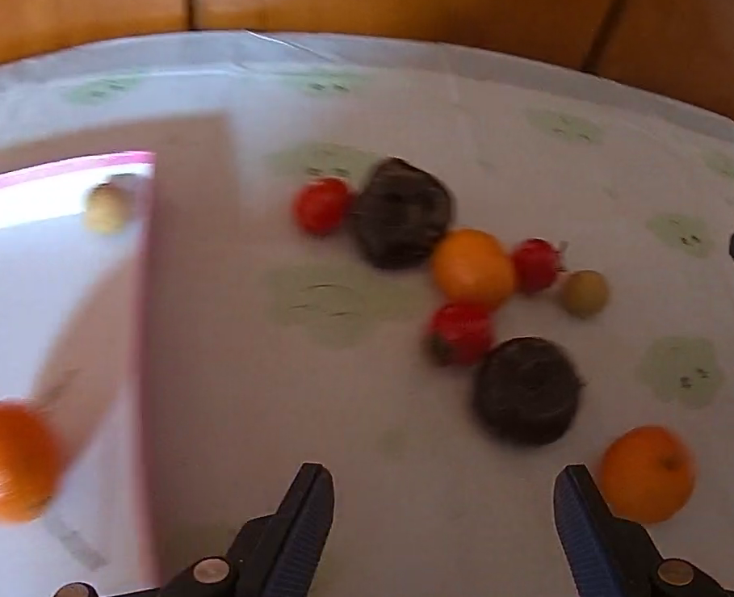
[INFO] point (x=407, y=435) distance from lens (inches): 7.2
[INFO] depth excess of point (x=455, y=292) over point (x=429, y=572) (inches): 2.4
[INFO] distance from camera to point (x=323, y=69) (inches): 13.3
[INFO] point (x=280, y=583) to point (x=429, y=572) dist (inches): 3.7
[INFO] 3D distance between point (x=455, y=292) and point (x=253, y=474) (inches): 4.4
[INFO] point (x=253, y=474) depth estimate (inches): 6.5
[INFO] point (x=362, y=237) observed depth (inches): 8.9
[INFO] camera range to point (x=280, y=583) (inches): 3.0
